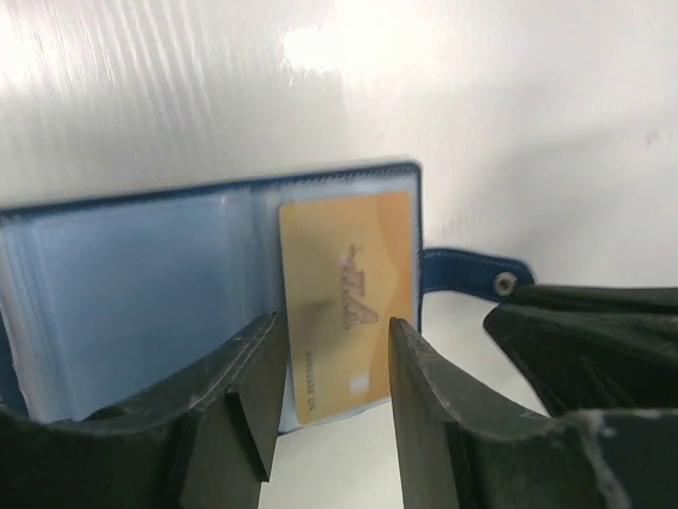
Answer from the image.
Prompt: Please compare the small folding card holder at (141, 279) and the thin rectangular card at (347, 297) and say which is nearer to the camera. Return JSON.
Response: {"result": "small folding card holder"}

Prompt: Tell me how far into the scene the surface at (232, 115) sits, measured from the camera. Report lengths in cm. Return JSON.
Response: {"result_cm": 15.5}

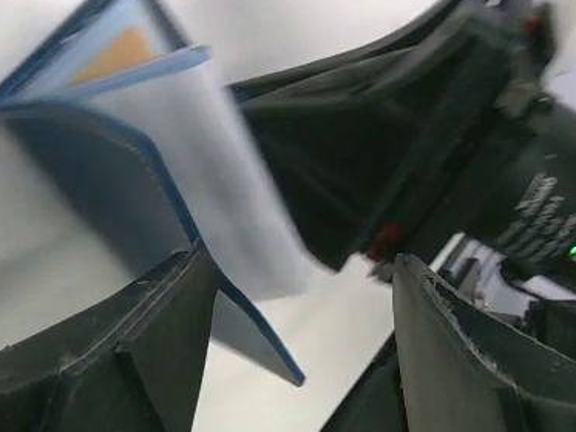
Prompt: Please compare the surface at (437, 400) and the surface at (295, 85) and say which is nearer to the camera. Return JSON.
Response: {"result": "surface at (437, 400)"}

Prompt: Tell me how far into the scene the surface at (447, 181) sits, measured from the camera. Report lengths in cm. Return JSON.
Response: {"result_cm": 18.5}

